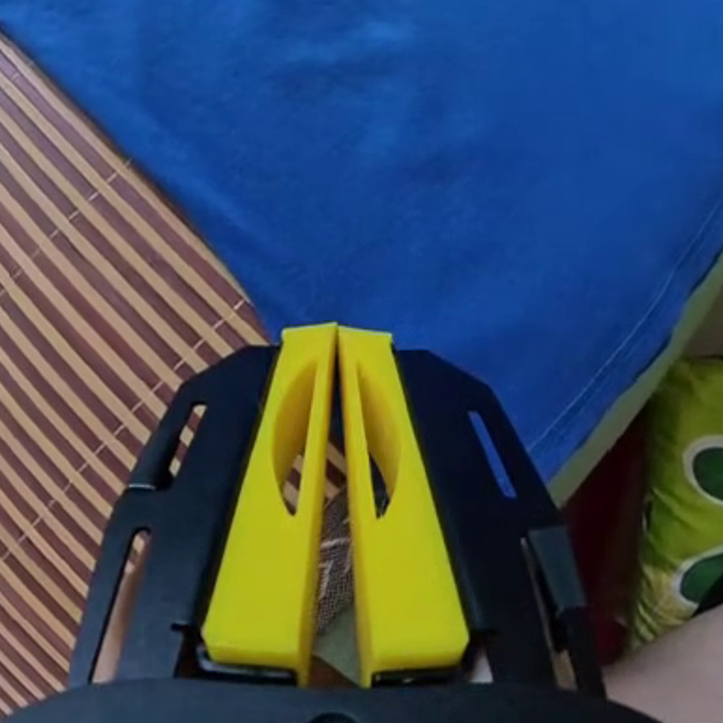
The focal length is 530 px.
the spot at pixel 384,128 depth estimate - 31.7 centimeters.
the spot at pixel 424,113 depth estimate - 32.1 centimeters.
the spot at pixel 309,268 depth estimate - 31.0 centimeters.
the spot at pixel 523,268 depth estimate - 32.6 centimeters.
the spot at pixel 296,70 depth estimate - 31.2 centimeters.
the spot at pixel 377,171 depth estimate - 31.6 centimeters.
